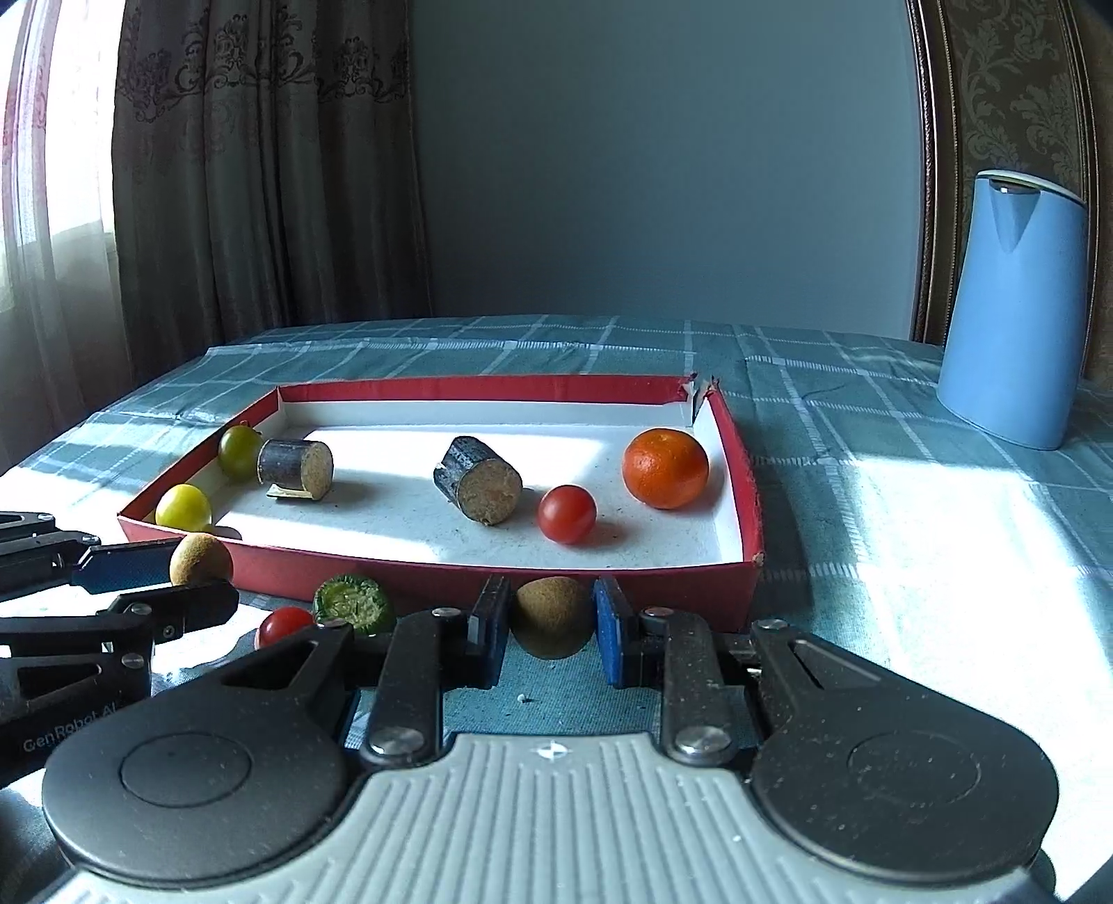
Camera-to-checked teal tablecloth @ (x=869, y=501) range?
a) 25cm b) 48cm
=> a
What gripper opening do I need for the red cherry tomato?
=> 3cm
